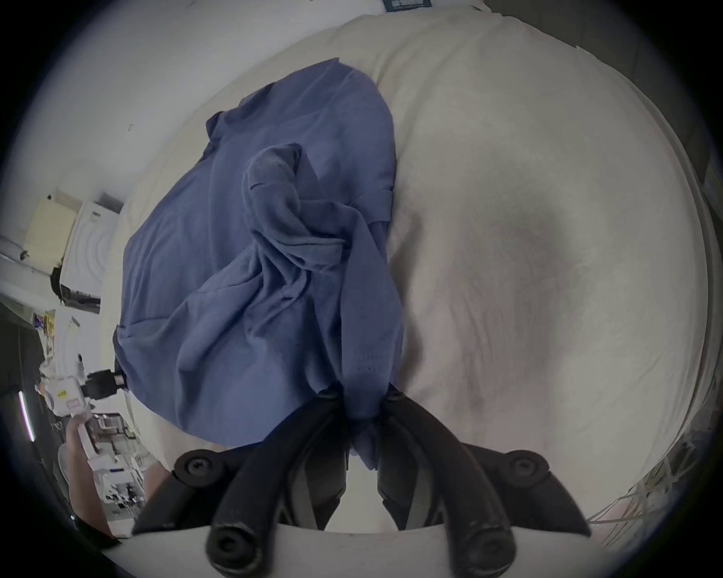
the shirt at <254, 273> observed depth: 12.8 cm
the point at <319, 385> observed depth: 10.8 cm
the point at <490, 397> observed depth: 8.6 cm
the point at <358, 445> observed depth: 8.6 cm
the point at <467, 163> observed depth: 10.5 cm
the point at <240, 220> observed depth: 15.4 cm
